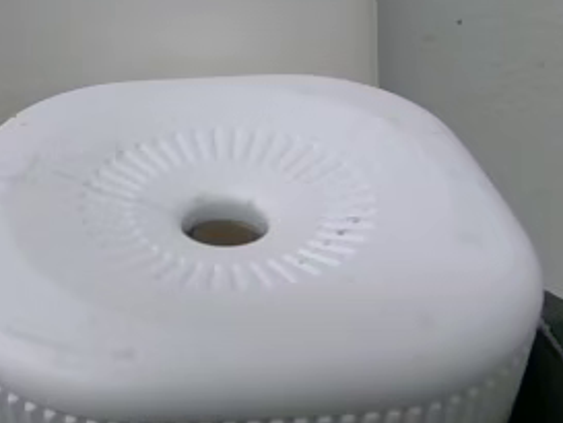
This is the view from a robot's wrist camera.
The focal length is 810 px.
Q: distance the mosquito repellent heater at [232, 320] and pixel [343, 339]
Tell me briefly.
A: The distance of the mosquito repellent heater at [232, 320] from pixel [343, 339] is about 0.9cm.
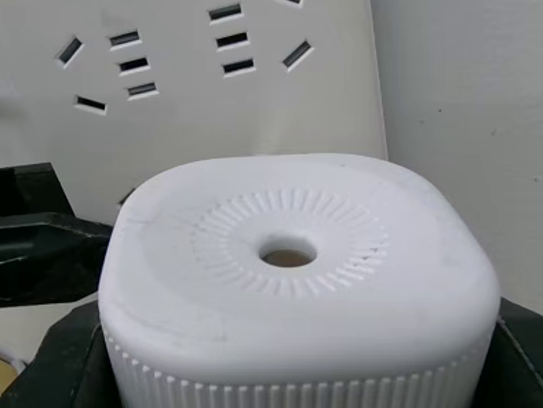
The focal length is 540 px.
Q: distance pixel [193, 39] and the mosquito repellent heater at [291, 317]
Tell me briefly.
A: The distance of pixel [193, 39] from the mosquito repellent heater at [291, 317] is about 8.1cm.
